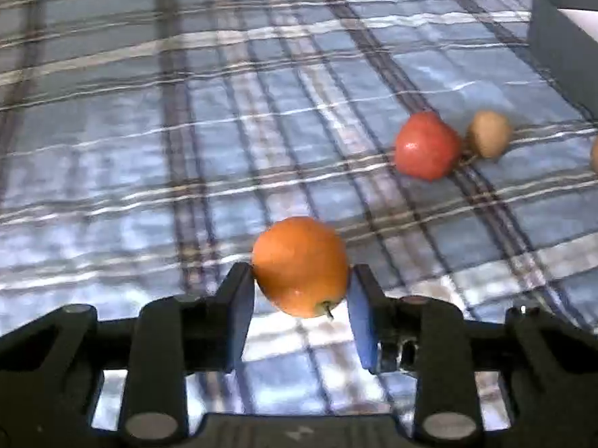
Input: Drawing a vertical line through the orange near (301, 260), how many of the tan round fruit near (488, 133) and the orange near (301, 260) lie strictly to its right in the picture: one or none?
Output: One.
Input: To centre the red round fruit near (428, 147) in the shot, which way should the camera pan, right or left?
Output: Right.
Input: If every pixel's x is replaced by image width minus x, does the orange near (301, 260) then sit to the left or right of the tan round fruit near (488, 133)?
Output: Right.
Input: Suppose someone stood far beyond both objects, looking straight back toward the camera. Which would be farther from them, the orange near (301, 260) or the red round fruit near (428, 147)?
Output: The orange.
